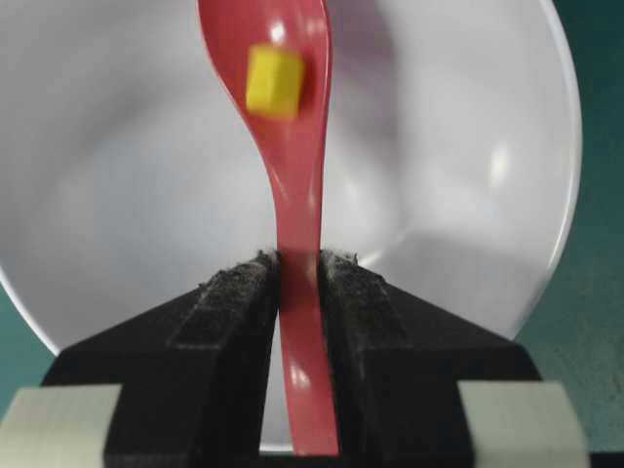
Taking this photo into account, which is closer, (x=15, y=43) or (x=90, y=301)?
(x=15, y=43)

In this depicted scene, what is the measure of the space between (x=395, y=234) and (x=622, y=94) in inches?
3.42

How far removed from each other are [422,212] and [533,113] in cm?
5.0

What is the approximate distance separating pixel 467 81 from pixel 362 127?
38 mm

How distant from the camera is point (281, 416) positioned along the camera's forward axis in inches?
7.07

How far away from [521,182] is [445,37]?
0.158 feet

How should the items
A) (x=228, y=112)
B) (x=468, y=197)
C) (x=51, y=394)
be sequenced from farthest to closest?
1. (x=228, y=112)
2. (x=468, y=197)
3. (x=51, y=394)

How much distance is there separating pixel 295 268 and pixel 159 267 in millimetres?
60

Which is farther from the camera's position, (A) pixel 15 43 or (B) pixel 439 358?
(A) pixel 15 43

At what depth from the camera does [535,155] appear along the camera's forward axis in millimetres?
161

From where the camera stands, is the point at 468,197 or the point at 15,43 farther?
the point at 468,197

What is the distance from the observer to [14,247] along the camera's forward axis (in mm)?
173

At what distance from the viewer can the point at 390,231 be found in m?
0.205

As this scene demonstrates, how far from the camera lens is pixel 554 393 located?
7.9 cm

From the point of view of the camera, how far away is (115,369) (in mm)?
84

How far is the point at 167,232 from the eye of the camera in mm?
210

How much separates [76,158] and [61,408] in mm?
129

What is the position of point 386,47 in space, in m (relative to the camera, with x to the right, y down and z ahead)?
(0.023, -0.059, 0.190)

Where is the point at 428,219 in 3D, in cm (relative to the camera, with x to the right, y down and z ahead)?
(3.7, -0.7, 19.6)

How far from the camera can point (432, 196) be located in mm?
196

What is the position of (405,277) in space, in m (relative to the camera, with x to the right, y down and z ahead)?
(0.030, 0.011, 0.197)

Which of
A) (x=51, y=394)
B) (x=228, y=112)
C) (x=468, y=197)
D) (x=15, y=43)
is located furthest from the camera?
(x=228, y=112)

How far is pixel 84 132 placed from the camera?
0.191m
